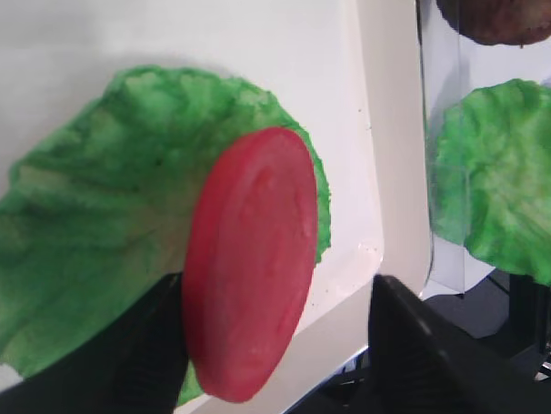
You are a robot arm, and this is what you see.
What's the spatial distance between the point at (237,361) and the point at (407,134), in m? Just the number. 0.132
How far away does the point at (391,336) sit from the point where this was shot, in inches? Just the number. 4.1
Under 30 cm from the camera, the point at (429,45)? yes
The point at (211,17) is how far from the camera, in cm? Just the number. 14.9
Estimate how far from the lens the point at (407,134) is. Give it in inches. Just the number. 8.1
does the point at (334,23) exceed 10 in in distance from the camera no
